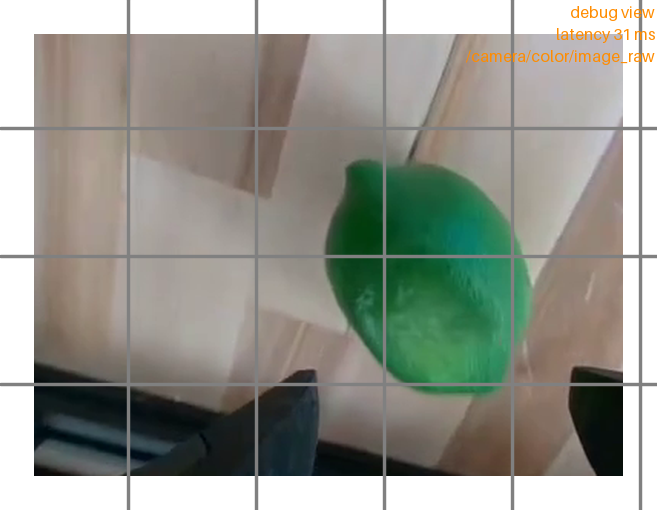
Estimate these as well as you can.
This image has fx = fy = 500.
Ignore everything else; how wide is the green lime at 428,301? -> Around 5.3 cm, I'd say.
